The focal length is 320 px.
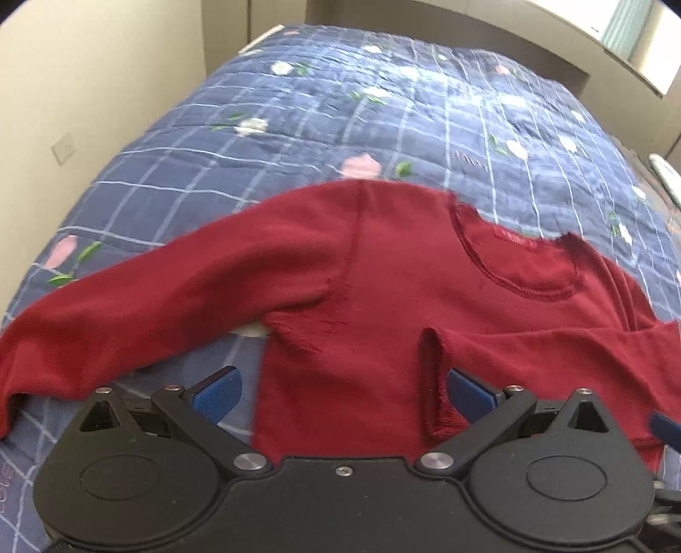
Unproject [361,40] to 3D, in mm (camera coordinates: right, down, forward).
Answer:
(43, -666, 639)

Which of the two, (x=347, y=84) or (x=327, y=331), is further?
(x=347, y=84)

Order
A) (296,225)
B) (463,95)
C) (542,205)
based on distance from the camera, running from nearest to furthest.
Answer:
(296,225) < (542,205) < (463,95)

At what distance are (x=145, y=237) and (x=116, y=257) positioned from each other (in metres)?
0.034

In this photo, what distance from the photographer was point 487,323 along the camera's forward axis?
0.798 feet

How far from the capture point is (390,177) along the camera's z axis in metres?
0.326

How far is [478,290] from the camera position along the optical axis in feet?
0.847

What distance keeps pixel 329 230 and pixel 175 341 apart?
14.8 centimetres

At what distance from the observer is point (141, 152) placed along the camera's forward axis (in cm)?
31.5

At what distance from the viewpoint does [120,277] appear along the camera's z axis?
20.8 cm

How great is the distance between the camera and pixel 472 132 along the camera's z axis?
16.89 inches

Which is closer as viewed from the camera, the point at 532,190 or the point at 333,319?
the point at 333,319

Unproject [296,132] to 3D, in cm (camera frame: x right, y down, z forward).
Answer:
(-6.0, -20.2, 35.7)

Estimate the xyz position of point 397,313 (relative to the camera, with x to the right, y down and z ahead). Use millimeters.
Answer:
(39, 14, 236)

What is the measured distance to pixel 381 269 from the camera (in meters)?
0.254

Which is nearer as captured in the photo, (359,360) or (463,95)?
(359,360)

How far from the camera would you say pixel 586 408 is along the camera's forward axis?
7.6 centimetres

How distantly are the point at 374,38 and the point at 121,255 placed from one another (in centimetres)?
85.0

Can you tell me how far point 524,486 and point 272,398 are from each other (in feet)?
0.545

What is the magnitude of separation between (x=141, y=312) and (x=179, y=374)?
0.166 ft

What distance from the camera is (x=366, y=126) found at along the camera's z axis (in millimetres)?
381

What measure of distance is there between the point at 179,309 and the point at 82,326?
8.7 cm

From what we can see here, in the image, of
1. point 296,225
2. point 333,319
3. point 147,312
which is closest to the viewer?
point 147,312
